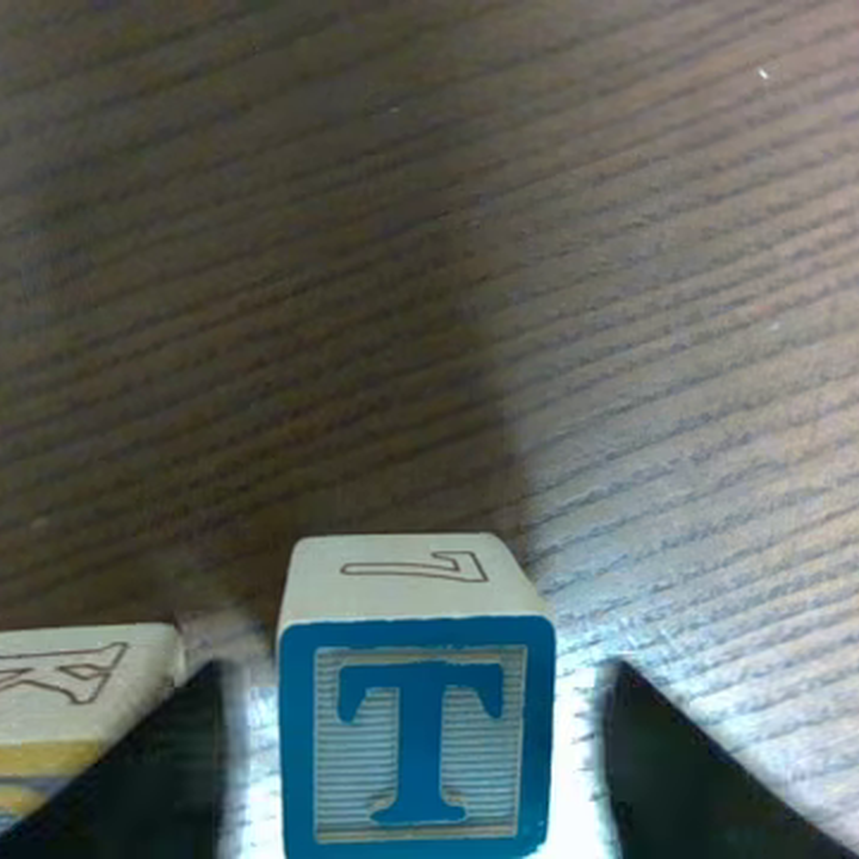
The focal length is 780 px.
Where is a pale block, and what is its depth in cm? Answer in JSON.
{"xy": [416, 640], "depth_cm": 8.0}
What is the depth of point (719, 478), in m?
0.114
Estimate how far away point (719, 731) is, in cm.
12.1
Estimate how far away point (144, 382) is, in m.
0.105
